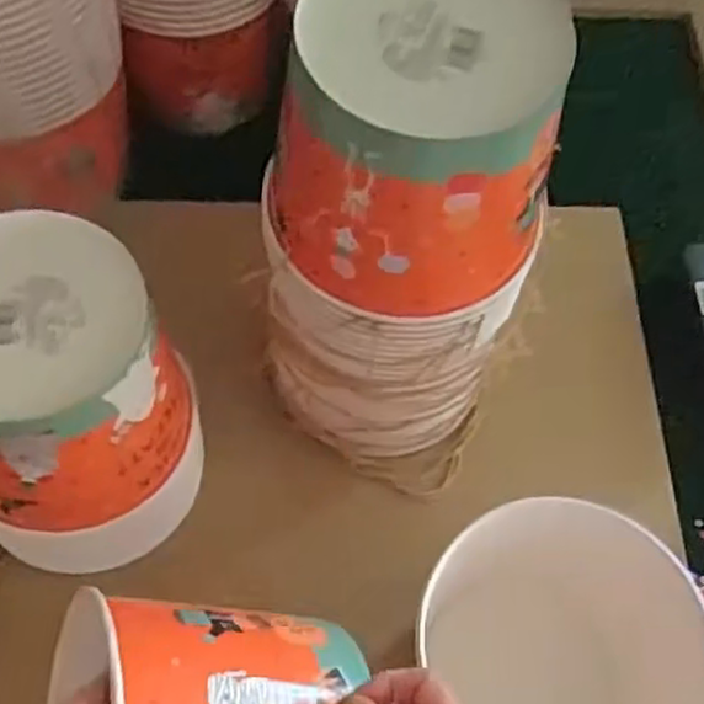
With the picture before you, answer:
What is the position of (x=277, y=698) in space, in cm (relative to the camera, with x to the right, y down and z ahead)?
(-3.5, 16.2, 41.9)

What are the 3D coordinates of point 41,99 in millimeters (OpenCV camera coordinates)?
(-205, -167, 604)

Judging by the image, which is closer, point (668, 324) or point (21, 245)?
point (21, 245)

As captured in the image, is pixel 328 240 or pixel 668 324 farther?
pixel 668 324

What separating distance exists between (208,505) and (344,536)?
0.10 m

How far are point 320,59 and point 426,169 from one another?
7.0cm

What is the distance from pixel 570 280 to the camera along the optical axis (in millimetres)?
763

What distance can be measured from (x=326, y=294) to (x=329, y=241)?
0.04 m

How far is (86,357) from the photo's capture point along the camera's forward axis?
47.4 cm

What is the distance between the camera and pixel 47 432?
46.2 cm

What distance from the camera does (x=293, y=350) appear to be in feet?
1.95

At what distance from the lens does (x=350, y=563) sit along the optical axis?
2.156ft

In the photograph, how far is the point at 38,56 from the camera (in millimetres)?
589

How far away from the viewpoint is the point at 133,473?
21.25 inches

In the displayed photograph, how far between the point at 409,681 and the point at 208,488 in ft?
0.88

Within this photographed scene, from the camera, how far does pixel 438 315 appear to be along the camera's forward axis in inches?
20.05

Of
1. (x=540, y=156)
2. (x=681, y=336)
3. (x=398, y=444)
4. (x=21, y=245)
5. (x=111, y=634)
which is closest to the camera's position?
(x=111, y=634)

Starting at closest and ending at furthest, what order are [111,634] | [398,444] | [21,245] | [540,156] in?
[111,634] → [540,156] → [21,245] → [398,444]

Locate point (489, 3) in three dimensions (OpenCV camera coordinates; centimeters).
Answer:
(6.5, -16.6, 44.1)

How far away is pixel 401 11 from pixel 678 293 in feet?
1.33

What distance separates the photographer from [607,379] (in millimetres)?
725

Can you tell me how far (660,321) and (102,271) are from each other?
1.520 ft

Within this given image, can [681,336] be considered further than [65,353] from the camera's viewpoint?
Yes
